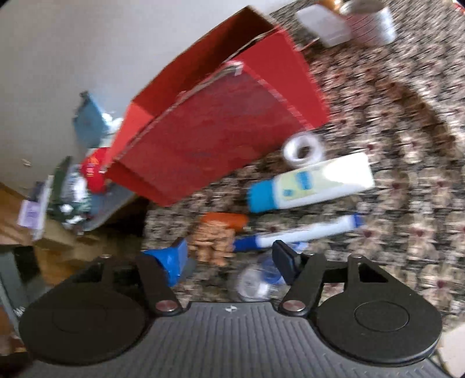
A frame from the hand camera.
**If a camera held a short fixed distance away must tile images to capture a whole object, which of the white container at (x=348, y=175) or the red box at (x=228, y=101) would need more tiles?**
The red box

**If the length of the red box at (x=228, y=101) is found by multiplying the length of the white container at (x=348, y=175) by some factor, would a factor bigger than 1 be wrong?**
No

